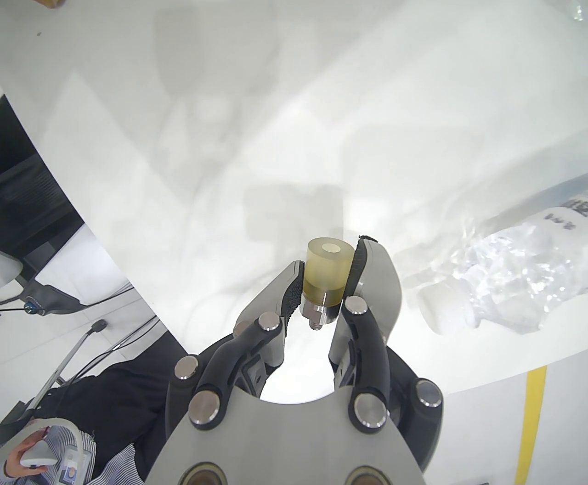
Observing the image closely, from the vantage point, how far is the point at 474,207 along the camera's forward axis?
141mm

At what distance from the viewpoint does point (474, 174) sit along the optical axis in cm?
13.3

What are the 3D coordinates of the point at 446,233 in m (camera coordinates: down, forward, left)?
(-0.008, 0.149, -0.107)

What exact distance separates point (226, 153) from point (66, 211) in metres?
0.630

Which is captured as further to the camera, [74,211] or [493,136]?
[74,211]

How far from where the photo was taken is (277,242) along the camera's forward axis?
16.5 centimetres

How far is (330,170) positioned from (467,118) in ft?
0.280

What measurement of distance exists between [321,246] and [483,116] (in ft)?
0.412

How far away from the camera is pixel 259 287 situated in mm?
182

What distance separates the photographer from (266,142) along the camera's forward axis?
138 mm

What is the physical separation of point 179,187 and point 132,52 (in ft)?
0.285

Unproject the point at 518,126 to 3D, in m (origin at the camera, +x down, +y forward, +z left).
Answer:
(-0.071, 0.119, -0.137)

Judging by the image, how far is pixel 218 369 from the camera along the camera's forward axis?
6.9cm

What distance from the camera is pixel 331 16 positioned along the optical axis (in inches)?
4.29

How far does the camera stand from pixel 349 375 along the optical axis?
74 millimetres

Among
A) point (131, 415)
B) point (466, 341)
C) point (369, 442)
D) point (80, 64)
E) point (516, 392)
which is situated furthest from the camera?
point (516, 392)

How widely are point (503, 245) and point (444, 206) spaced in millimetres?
40

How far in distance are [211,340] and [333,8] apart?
0.261 meters

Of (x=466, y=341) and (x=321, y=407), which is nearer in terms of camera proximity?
(x=321, y=407)

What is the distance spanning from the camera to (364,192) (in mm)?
144

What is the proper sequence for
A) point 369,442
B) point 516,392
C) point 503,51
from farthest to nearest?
1. point 516,392
2. point 503,51
3. point 369,442

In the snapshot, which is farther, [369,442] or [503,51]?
[503,51]

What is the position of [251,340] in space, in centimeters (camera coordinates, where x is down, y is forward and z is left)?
(3.5, 8.0, 1.4)
